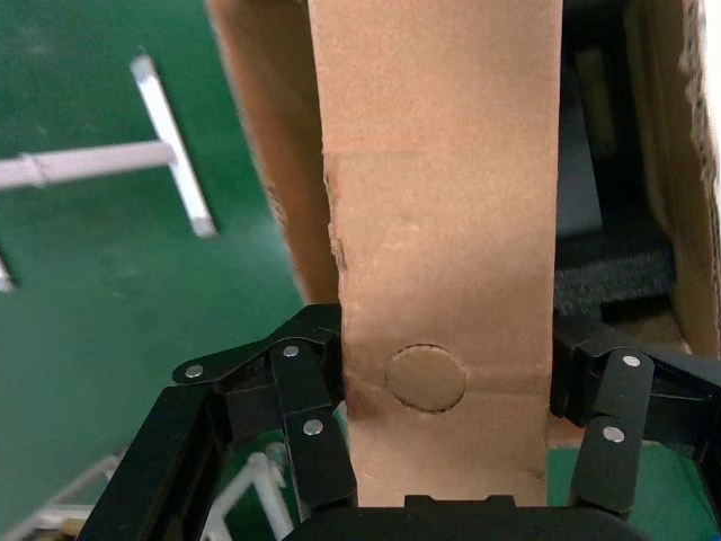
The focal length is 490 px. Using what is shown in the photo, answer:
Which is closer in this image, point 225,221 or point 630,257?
point 630,257

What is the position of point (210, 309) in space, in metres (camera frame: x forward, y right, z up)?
(1.676, -0.500, -0.131)

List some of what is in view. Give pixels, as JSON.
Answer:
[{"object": "round punched disc", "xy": [428, 378]}]

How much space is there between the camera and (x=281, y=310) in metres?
1.578

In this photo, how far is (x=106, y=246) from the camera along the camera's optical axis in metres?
1.723

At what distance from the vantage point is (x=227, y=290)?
1620 mm

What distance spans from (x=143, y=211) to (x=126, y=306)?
0.391 metres

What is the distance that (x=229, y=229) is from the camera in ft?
5.050

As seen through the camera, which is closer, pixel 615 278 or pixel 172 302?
pixel 615 278

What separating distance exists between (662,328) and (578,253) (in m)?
0.099

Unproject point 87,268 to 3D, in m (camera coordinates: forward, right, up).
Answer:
(1.792, -0.962, 0.005)

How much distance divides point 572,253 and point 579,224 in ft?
0.175

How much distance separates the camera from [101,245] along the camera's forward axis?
172.8cm

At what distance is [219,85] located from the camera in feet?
4.571

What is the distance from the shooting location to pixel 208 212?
1545 millimetres

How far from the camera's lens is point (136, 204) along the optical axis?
1.611 meters

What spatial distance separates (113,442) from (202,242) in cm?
110.8

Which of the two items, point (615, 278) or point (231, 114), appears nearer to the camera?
point (615, 278)
